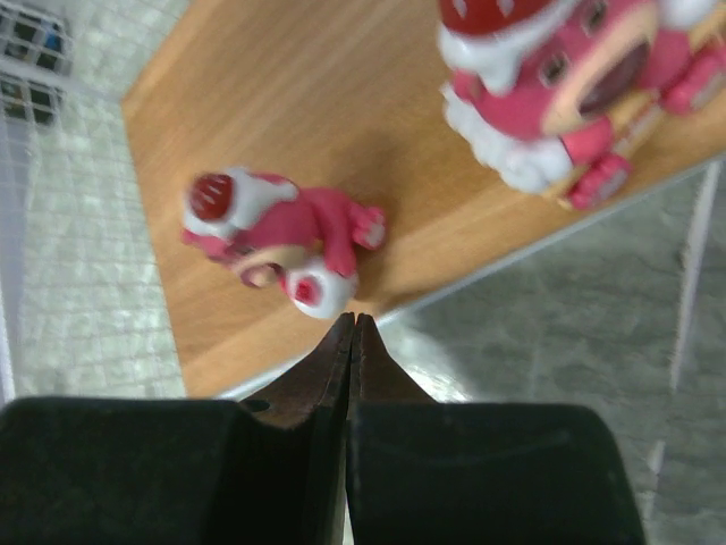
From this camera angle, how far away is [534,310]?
13.9 cm

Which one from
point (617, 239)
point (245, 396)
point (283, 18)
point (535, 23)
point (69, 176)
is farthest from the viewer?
point (69, 176)

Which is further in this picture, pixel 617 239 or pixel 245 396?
pixel 245 396

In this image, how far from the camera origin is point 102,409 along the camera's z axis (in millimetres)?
34

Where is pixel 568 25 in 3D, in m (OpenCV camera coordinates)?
(0.031, -0.039, 0.070)

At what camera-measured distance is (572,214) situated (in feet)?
0.40

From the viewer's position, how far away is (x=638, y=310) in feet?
0.40

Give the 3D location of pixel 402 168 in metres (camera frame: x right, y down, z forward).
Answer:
(0.010, -0.034, 0.152)

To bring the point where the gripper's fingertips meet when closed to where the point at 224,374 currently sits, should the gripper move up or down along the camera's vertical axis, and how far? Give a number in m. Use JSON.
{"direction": "down", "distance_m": 0.031}

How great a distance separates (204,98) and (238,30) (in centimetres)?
3.7

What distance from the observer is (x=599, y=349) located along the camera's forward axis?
0.420ft

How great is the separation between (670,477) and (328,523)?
0.320 feet

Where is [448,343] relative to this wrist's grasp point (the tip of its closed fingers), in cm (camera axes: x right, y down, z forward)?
(3.2, 0.7, 0.7)

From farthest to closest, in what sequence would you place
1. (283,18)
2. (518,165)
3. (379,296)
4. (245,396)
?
1. (245,396)
2. (283,18)
3. (379,296)
4. (518,165)

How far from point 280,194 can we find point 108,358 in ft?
0.86

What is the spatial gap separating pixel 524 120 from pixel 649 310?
7.1cm

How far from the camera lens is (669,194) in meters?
0.12

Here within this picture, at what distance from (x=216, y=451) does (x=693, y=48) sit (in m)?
0.11

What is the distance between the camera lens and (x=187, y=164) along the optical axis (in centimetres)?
22.8

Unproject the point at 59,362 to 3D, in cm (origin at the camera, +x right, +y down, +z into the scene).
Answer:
(-25.9, 7.7, 36.6)

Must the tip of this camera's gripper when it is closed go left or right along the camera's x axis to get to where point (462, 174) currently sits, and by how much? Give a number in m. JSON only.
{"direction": "right", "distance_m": 0.034}

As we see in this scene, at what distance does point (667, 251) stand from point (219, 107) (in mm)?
193

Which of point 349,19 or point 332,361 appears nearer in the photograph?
point 332,361

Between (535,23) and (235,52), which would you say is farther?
(235,52)

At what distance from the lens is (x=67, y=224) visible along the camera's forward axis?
352 mm

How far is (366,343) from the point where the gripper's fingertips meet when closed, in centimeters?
3.6

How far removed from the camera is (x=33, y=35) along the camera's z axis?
0.33 meters
